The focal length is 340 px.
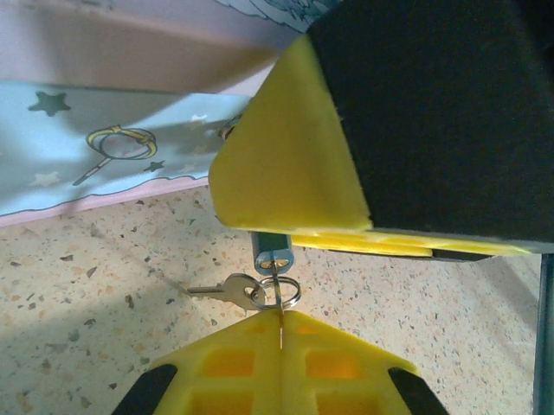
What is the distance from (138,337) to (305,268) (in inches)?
3.23

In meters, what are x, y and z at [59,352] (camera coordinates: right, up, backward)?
(-0.056, -0.037, -0.086)

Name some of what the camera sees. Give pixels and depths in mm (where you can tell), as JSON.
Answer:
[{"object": "lock", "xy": [273, 251], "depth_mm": 89}, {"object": "spare key", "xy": [226, 290], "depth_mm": 109}, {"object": "tin", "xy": [104, 146]}, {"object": "ring", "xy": [291, 296]}]

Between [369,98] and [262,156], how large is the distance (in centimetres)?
2.2

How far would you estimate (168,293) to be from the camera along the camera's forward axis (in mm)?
112

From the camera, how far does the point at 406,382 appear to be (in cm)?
5.8

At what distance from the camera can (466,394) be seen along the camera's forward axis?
194 mm

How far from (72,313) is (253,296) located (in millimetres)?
50

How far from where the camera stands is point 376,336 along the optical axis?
0.550 ft

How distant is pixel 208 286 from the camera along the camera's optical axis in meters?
0.122

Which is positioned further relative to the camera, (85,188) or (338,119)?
(85,188)

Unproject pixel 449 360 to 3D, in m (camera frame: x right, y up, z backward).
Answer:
(0.104, -0.092, -0.200)

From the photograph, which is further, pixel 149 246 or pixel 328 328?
pixel 149 246

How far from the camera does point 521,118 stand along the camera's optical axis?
0.156 feet

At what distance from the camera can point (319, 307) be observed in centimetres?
15.3

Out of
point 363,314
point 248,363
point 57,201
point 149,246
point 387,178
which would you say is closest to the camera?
point 387,178

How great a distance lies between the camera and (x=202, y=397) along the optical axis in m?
0.058

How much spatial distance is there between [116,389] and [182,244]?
5.0cm
